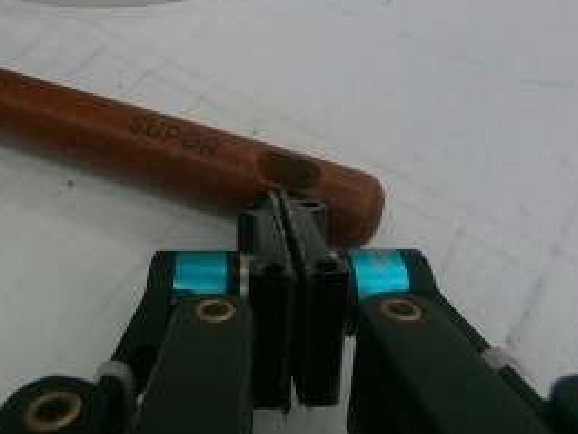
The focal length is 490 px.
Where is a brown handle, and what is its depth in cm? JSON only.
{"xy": [207, 165], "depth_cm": 10.2}
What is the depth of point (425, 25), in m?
0.155
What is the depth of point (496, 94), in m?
0.139
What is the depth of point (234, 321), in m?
0.062
